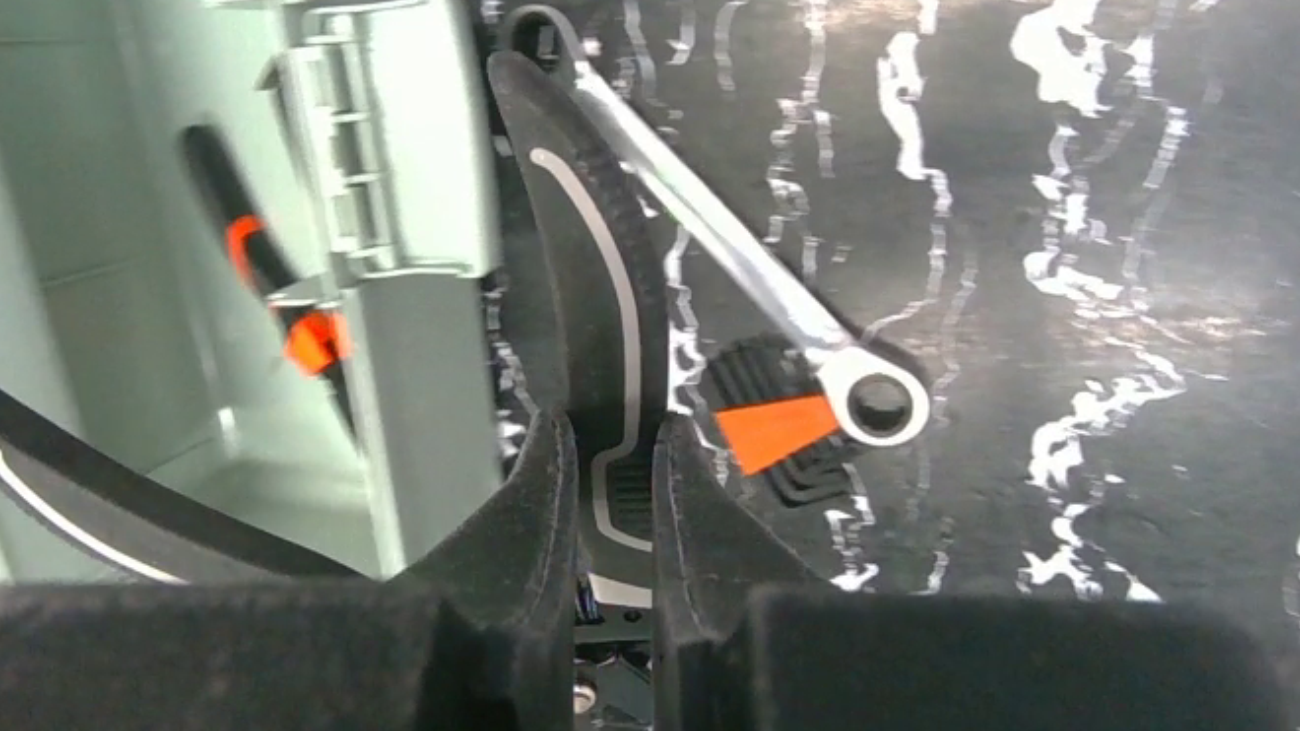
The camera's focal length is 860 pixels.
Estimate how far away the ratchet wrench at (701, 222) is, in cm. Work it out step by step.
True size ≈ 23.5 cm
Opposite edges: (506, 22), (911, 436)
Size in pixels = √((911 - 506)² + (436 - 22)²) = 579 px
Distance from the camera = focal length × true size / size in pixels = 860 × 23.5 / 579 = 34.9 cm
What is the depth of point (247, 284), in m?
0.423
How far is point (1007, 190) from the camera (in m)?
0.308
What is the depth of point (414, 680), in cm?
3.2
